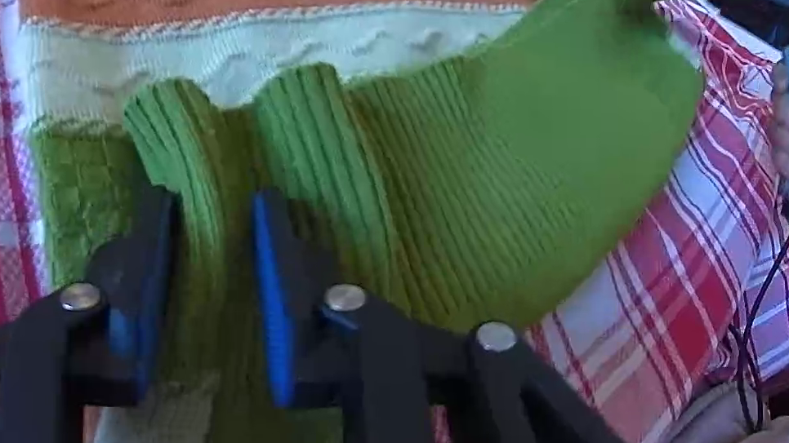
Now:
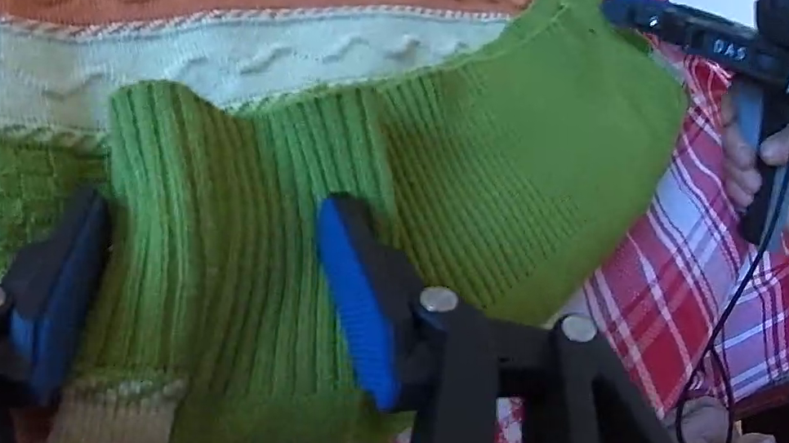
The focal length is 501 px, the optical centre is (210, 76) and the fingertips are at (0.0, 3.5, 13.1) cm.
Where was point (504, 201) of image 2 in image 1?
[527, 179]
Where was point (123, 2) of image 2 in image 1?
[163, 5]
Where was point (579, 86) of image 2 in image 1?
[593, 71]
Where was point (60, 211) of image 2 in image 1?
[116, 197]
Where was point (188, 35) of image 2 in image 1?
[226, 33]
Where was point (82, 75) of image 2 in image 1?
[130, 73]
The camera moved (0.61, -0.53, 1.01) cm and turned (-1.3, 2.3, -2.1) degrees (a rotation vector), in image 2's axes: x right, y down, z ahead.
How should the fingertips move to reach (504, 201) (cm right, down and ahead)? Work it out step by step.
Same point in image 1: (527, 179)
Lens distortion: large, but it mostly cancels out here
With the camera's turn undone = (527, 179) rotated by (1.3, -2.3, 2.1) degrees = (495, 176)
Parallax in y = 176 - 201 = -25 px
Pixels from centre = 176 - 76 = 100 px
Depth = (focal length * move down - pixels from centre * move ahead) / parallax = (501 * (-0.53) - 100 * 1.01) / (-25) = (-265.53 - 101) / (-25) = -366.53 / (-25) = 14.7 cm
Right of the camera ~ 10.1 cm
Down from the camera ~ 4.3 cm
From the fingertips = (right, down, depth) - fingertips = (10.1, 4.3, 14.7) - (0.0, 3.5, 13.1) = (10.1, 0.8, 1.6) cm
Would the fingertips close on that exact spot? no
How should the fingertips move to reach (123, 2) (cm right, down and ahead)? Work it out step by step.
Same point in image 1: (163, 5)
Lens distortion: small
With the camera's turn undone = (163, 5) rotated by (1.3, -2.3, 2.1) degrees = (145, -9)
Parallax in x = 145 - 123 = 22 px
Pixels from centre = 145 - 210 = -65 px
Depth = (focal length * move right - pixels from centre * move ahead) / parallax = (501 * 0.61 - (-65) * 1.01) / 22 = (305.61 - (-65.65)) / 22 = 371.26 / 22 = 16.9 cm
Right of the camera = (x - centre x) * depth / focal length = (123 - 210) * 16.9 / 501 = -2.9 cm
Down from the camera = (y - centre y) * depth / focal length = (2 - 76) * 16.9 / 501 = -2.5 cm
From the fingertips = (right, down, depth) - fingertips = (-2.9, -2.5, 16.9) - (0.0, 3.5, 13.1) = (-2.9, -6.0, 3.8) cm
Would the fingertips close on that exact spot? no
